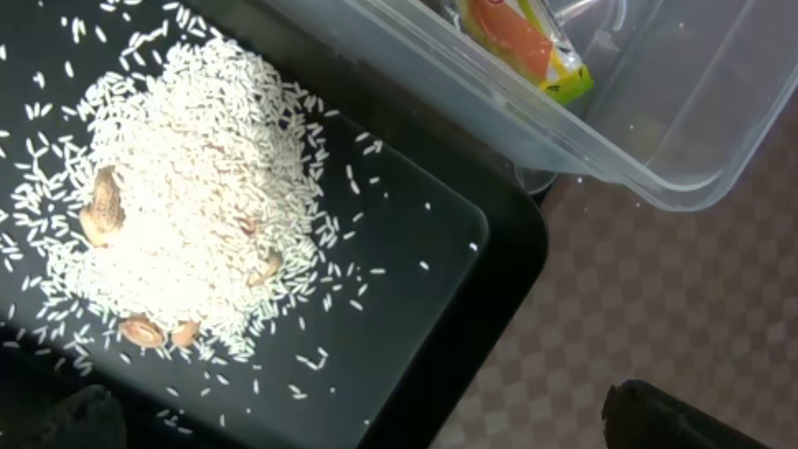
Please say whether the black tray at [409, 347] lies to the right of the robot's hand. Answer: Yes
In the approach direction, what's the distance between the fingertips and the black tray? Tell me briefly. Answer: Roughly 142 millimeters ahead of the tips.
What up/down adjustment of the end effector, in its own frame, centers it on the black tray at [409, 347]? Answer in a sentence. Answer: The gripper should go 100 millimeters down.
